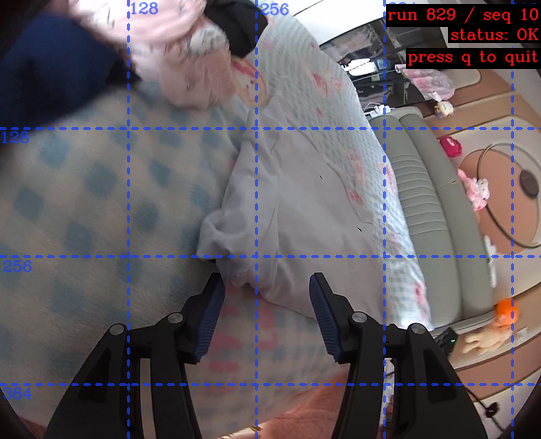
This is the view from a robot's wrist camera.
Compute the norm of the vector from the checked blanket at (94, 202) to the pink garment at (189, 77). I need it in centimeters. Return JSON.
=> {"estimate_cm": 10}
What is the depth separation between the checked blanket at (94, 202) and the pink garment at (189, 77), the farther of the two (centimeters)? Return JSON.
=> {"estimate_cm": 4}
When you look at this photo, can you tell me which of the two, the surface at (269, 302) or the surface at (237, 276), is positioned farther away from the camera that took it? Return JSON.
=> {"estimate": "surface at (269, 302)"}
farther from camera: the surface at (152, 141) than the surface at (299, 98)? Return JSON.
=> {"estimate": false}
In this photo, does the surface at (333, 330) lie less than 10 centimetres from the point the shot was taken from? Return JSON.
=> {"estimate": true}
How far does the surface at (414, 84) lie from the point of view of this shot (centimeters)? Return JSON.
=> {"estimate_cm": 117}
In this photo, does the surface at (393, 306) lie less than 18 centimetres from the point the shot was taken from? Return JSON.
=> {"estimate": false}
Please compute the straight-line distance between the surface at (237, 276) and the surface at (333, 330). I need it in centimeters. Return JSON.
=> {"estimate_cm": 6}
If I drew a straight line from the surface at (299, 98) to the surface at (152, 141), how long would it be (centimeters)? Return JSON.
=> {"estimate_cm": 39}
